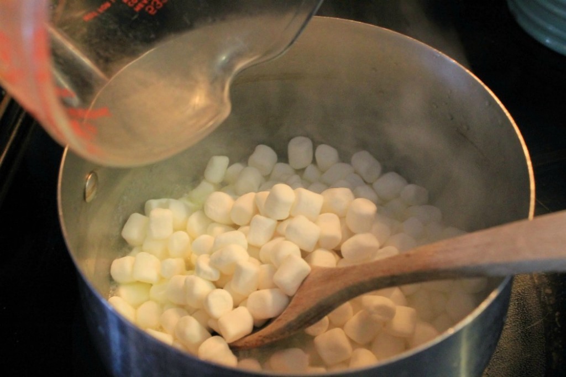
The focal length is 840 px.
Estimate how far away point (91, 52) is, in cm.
28.1
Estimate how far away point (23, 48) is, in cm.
20.9
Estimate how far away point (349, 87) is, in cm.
34.5
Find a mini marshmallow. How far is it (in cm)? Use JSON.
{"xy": [267, 303], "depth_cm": 29.8}
